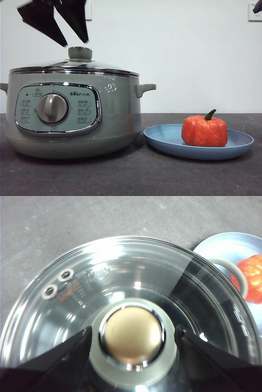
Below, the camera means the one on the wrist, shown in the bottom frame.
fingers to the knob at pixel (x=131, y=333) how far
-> 0.007 m
